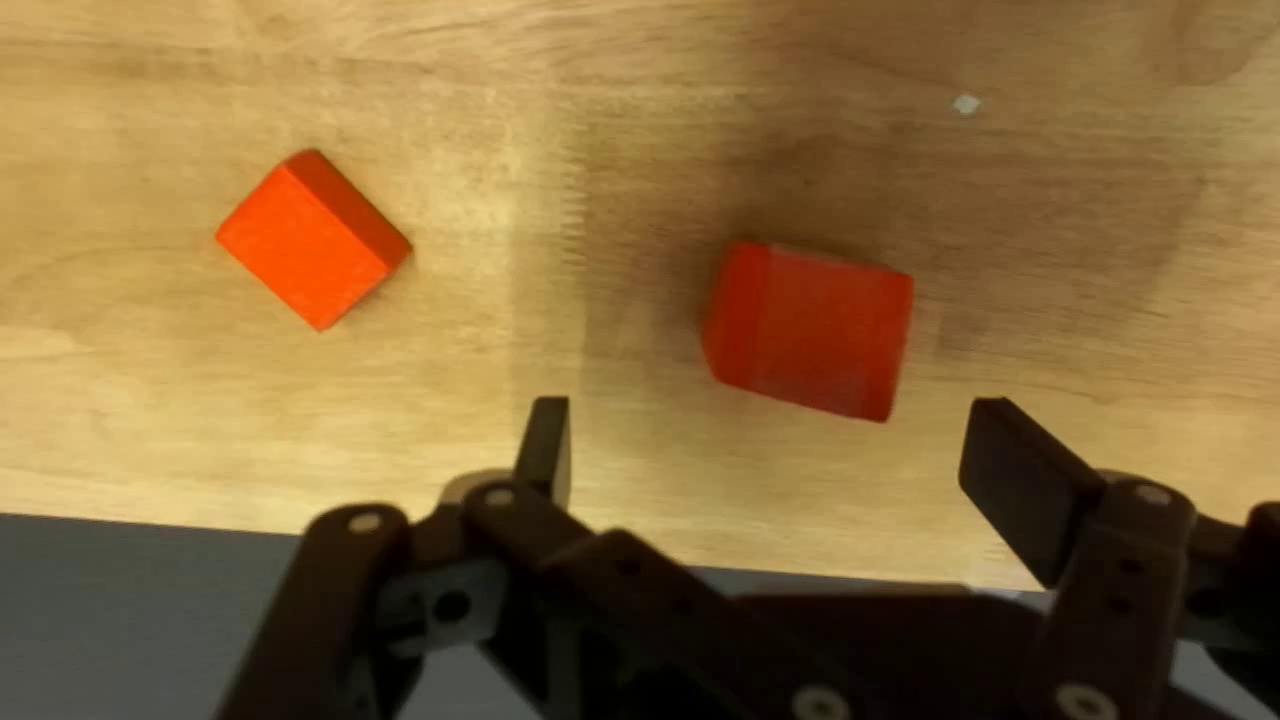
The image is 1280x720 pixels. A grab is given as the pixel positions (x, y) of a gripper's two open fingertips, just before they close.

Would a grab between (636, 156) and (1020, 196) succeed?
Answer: No

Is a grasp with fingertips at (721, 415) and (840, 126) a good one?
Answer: Yes

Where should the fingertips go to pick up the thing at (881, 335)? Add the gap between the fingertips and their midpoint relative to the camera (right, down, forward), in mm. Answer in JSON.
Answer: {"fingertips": [[642, 287], [950, 322]], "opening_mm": 76, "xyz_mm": [37, -14, 179]}

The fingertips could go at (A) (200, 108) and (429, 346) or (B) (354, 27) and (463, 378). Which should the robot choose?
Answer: A

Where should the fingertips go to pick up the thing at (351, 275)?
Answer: [[264, 292], [392, 171]]

